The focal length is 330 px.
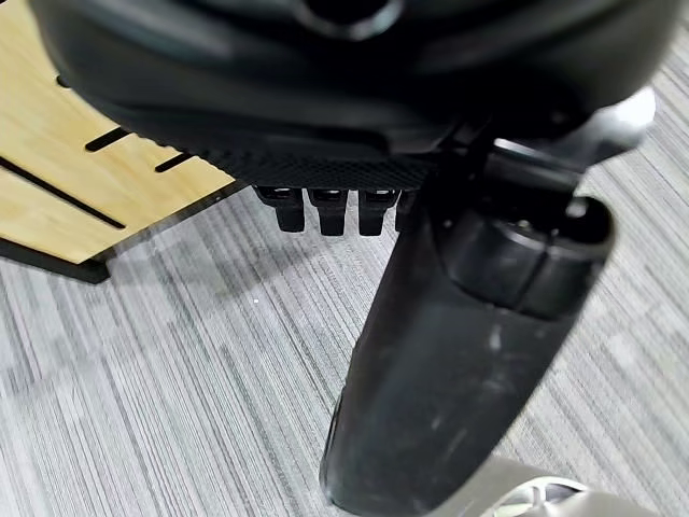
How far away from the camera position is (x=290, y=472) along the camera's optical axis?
22.40 inches

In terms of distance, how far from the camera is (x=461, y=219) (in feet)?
0.17

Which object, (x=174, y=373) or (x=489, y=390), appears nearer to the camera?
(x=489, y=390)

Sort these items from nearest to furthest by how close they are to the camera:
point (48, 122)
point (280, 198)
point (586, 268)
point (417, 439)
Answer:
1. point (586, 268)
2. point (417, 439)
3. point (280, 198)
4. point (48, 122)

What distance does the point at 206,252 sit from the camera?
67.9cm

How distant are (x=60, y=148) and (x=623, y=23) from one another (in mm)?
573

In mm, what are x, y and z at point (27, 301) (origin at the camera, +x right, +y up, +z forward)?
(-688, -59, 666)

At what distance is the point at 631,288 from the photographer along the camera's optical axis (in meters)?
0.63

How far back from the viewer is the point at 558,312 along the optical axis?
0.05 meters

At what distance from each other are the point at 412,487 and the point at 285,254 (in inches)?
24.58

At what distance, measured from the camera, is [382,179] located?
7.9 cm

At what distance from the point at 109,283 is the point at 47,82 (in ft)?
1.43

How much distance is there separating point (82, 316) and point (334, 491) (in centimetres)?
78.8

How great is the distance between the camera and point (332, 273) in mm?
658

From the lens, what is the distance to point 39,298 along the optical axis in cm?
66.6

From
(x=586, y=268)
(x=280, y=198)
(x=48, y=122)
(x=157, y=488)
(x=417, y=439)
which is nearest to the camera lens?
(x=586, y=268)

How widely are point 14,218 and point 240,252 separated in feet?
1.08

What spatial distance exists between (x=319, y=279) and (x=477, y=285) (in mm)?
613

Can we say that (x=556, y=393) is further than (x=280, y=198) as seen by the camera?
Yes

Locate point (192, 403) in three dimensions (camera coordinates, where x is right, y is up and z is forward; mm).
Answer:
(-311, -242, 603)

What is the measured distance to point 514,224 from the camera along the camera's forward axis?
48 mm

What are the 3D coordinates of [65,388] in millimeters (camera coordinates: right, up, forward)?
(-563, -221, 618)

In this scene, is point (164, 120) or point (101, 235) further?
point (101, 235)
